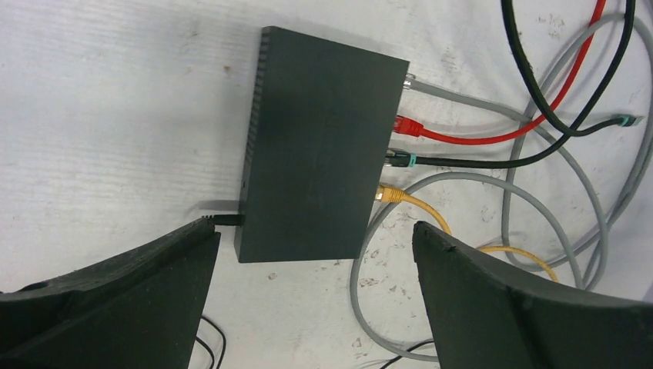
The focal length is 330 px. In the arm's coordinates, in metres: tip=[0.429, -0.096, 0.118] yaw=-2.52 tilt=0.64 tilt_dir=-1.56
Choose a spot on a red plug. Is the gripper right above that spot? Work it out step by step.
Red plug: at (409, 127)
Spot straight below the gripper: (268, 172)
Error right in the image ≈ 0.114 m
Error up in the image ≈ 0.020 m
Image right, in the arm's axes = (cos(yaw), sin(yaw)) = (cos(-2.52), sin(-2.52)) = (-0.813, -0.582)
Image up, in the arm's axes = (-sin(yaw), cos(yaw)) = (0.582, -0.813)
Move = error right × image right + error up × image up = 0.114 × (-0.813, -0.582) + 0.020 × (0.582, -0.813) = (-0.081, -0.083) m
New position = tip + move = (0.429, -0.096) + (-0.081, -0.083) = (0.348, -0.179) m
Length of the move = √((-0.081)² + (-0.083)²) = 0.116 m
Lined up (within 0.02 m)? 0.116 ≥ 0.02, so no
